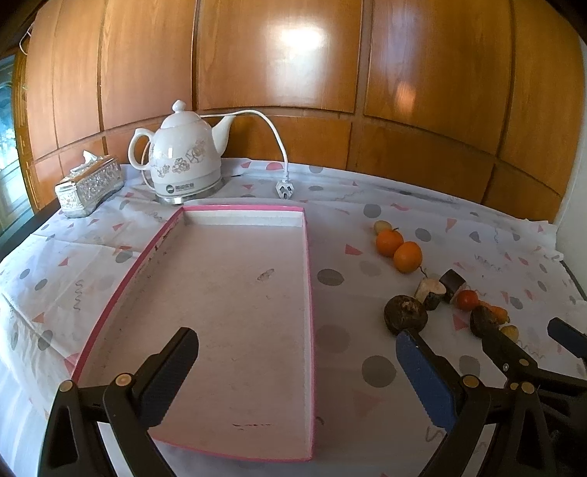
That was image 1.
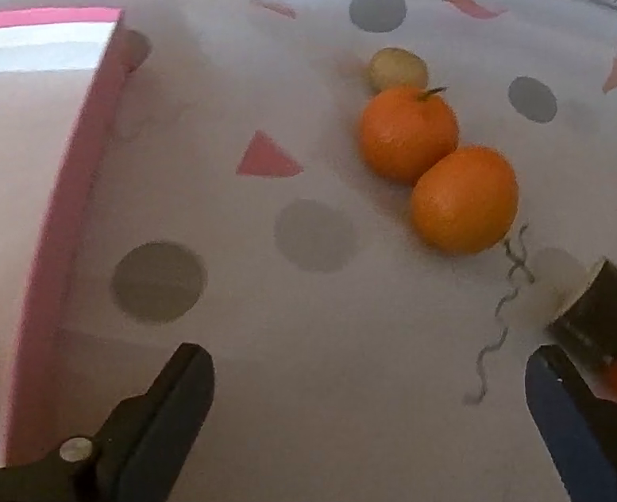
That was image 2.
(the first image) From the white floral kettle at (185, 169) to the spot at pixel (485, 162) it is 27 in.
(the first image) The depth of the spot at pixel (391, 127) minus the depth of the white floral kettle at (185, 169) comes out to 3 in.
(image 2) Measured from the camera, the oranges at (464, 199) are 6 in away.
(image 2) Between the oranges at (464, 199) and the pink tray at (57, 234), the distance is 5 in.
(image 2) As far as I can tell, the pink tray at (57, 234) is 5 in from the camera.
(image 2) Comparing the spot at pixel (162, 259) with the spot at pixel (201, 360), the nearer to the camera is the spot at pixel (201, 360).
